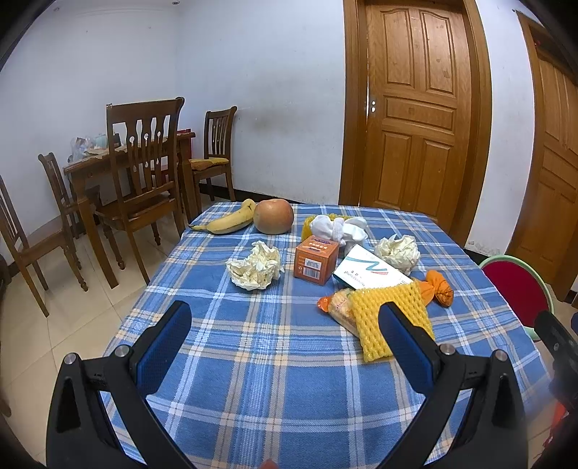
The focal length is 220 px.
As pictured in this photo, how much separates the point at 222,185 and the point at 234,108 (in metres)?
0.78

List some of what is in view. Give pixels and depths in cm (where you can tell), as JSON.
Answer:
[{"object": "white flat carton", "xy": [372, 271], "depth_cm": 24.4}, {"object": "orange cardboard box", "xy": [316, 261], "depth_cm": 26.6}, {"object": "blue plaid-clothed table", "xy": [260, 360], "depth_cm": 18.4}, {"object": "crumpled cream paper ball", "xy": [254, 271], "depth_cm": 26.2}, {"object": "yellow foam fruit net", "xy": [371, 320]}]

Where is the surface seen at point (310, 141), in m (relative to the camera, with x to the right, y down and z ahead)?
(0.169, -0.695, 1.482)

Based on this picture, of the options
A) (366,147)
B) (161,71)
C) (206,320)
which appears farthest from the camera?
(161,71)

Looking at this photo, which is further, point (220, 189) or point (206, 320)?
point (220, 189)

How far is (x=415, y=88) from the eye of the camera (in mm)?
1071

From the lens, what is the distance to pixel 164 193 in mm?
1015

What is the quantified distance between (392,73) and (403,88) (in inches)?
5.41

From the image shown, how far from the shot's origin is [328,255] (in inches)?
10.30

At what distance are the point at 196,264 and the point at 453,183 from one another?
64.36 inches

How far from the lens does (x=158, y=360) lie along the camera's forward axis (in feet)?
0.21

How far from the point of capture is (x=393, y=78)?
1127mm

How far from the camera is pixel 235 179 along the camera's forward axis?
2015 mm

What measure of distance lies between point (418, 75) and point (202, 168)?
1747mm

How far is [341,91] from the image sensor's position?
1.19 meters

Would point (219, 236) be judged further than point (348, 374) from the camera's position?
Yes

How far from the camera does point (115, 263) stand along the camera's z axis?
117.2cm

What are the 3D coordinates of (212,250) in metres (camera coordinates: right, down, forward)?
(-0.120, 0.019, 0.349)
